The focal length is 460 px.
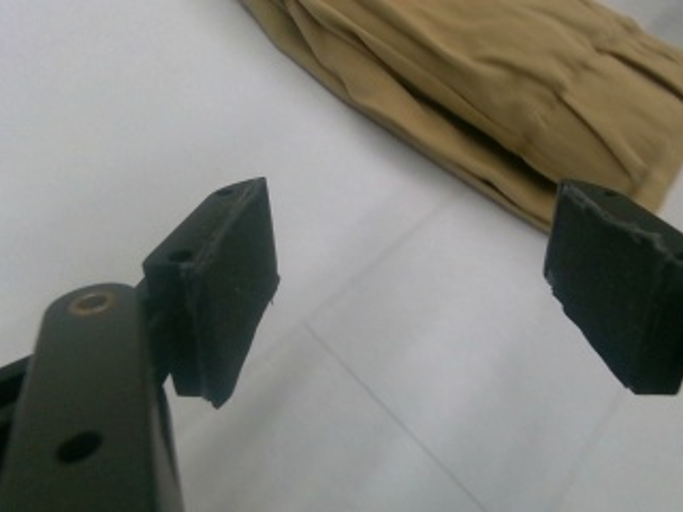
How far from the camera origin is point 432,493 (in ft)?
0.432

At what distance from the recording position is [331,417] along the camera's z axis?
139 mm

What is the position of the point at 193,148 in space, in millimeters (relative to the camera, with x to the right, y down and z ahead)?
(-56, -41, 180)

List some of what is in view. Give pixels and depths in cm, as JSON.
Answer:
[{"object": "garment", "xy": [509, 90], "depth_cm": 18.3}]

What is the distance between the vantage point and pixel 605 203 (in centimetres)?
9.1

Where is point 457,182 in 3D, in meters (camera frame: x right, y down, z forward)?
(0.048, -0.031, 0.189)

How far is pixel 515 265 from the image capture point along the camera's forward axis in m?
0.172

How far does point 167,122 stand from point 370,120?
8.1 centimetres

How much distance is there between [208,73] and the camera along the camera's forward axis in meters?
0.200

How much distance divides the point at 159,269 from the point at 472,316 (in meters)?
0.114

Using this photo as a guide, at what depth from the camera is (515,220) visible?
0.597 feet

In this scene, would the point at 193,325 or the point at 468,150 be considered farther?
the point at 468,150

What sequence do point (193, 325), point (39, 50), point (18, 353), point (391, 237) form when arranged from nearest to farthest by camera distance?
1. point (193, 325)
2. point (18, 353)
3. point (391, 237)
4. point (39, 50)

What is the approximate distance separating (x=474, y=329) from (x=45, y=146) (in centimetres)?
16.5

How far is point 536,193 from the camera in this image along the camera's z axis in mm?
184

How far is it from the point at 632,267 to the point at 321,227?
109mm

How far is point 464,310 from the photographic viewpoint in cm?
16.1
